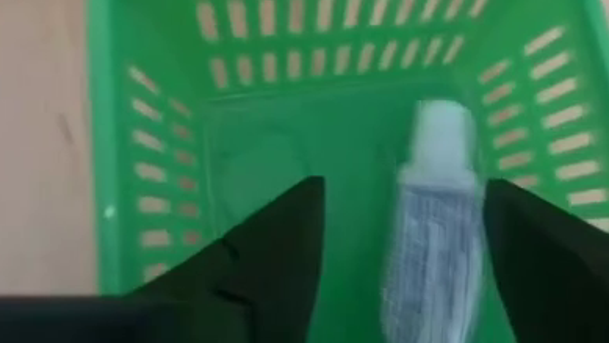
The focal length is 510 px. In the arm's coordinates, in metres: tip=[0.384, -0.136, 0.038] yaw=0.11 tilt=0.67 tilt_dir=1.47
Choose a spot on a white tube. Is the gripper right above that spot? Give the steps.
White tube: at (428, 235)
Where the gripper would land: (390, 207)
Offset right in the image ≈ 0.009 m
Offset up in the image ≈ -0.007 m
Image right, in the arm's axes = (cos(yaw), sin(yaw)) = (cos(0.11), sin(0.11)) = (0.994, 0.110)
Image up, in the arm's axes = (-sin(yaw), cos(yaw)) = (-0.110, 0.994)
Move = offset right × image right + offset up × image up = 0.009 × (0.994, 0.110) + (-0.007) × (-0.110, 0.994) = (0.010, -0.006) m
Target = tip + move = (0.384, -0.136) + (0.010, -0.006) = (0.394, -0.142) m
Distance to move = √(0.010² + (-0.006)²) = 0.012 m
Lined up (within 0.02 m)? 0.012 < 0.02, so yes
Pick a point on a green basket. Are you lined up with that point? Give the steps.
Green basket: at (338, 60)
Where the gripper would land: (390, 207)
Offset right in the image ≈ -0.014 m
Offset up in the image ≈ 0.041 m
Image right, in the arm's axes = (cos(yaw), sin(yaw)) = (cos(0.11), sin(0.11)) = (0.994, 0.110)
Image up, in the arm's axes = (-sin(yaw), cos(yaw)) = (-0.110, 0.994)
Move = offset right × image right + offset up × image up = -0.014 × (0.994, 0.110) + 0.041 × (-0.110, 0.994) = (-0.018, 0.039) m
Target = tip + move = (0.384, -0.136) + (-0.018, 0.039) = (0.366, -0.097) m
Distance to move = √((-0.018)² + 0.039²) = 0.043 m
Lined up (within 0.02 m)? 0.043 ≥ 0.02, so no
